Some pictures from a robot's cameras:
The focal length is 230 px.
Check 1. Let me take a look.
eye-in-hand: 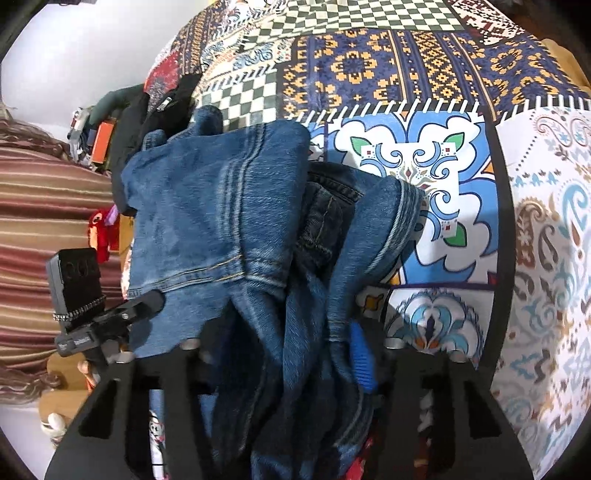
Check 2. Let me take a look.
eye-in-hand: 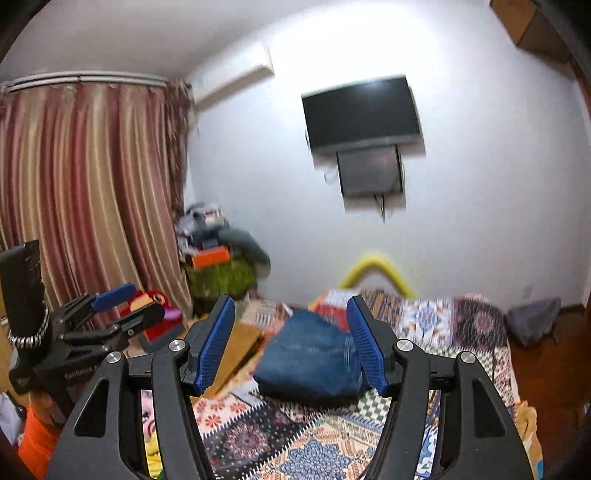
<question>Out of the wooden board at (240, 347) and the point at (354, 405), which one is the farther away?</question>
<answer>wooden board at (240, 347)</answer>
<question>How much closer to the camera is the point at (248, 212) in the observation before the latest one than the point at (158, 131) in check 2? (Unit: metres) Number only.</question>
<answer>1.506</answer>
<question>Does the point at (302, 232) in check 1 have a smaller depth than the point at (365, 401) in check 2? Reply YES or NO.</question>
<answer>YES</answer>
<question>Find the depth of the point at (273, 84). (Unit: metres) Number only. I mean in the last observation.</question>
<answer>1.454</answer>
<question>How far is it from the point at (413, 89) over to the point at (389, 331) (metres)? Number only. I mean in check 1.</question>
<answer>0.162</answer>
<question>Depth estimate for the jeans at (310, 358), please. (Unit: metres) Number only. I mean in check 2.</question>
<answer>0.469</answer>
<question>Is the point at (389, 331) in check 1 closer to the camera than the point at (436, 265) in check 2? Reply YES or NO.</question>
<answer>YES</answer>
